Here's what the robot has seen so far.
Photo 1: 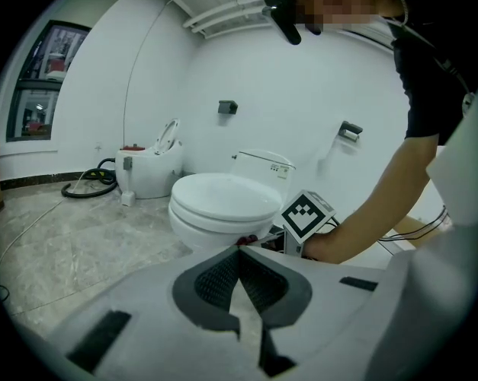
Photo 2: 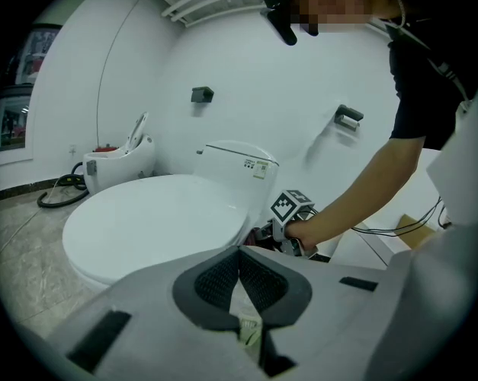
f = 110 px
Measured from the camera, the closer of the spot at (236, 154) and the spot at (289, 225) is the spot at (289, 225).
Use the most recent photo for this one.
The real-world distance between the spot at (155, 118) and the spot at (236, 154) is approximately 1360 mm.
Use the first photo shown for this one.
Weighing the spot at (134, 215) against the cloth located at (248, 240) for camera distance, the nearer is the cloth located at (248, 240).
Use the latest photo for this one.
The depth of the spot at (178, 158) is 1053 mm.
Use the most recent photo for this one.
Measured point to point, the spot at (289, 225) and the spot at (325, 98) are 911 mm apart.
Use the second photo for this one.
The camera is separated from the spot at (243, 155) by 500 mm.
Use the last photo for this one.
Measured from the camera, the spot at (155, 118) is 1084 mm away.
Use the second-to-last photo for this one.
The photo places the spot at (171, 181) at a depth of 1010 mm.
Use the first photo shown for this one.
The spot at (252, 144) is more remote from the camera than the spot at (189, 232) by 790 mm.
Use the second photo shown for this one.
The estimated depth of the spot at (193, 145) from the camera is 965 mm.
